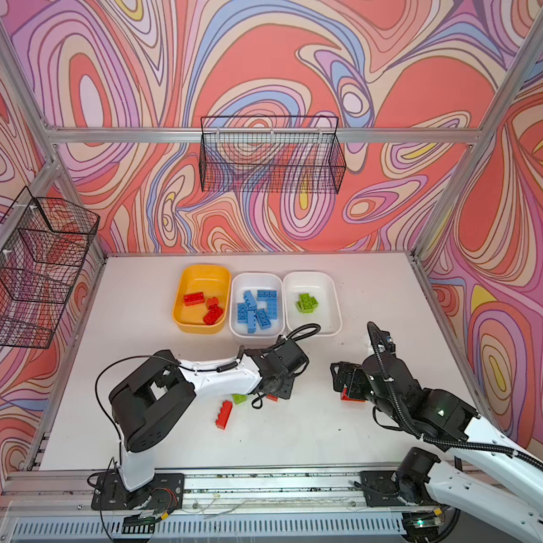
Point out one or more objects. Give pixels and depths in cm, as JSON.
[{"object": "blue lego left cluster", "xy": [242, 309], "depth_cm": 105.1}, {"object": "blue lego", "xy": [261, 317], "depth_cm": 103.2}, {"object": "extra blue lego in bin", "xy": [263, 319], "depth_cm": 103.2}, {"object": "green lego", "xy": [308, 308], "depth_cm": 104.2}, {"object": "blue lego upper pair", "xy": [250, 304], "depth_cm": 106.5}, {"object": "red lego", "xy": [224, 412], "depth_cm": 84.3}]
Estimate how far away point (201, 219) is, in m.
1.177
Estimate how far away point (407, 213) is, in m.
1.170
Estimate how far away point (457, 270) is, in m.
1.059
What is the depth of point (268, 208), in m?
1.152
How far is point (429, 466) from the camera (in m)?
0.648
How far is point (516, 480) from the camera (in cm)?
45.9
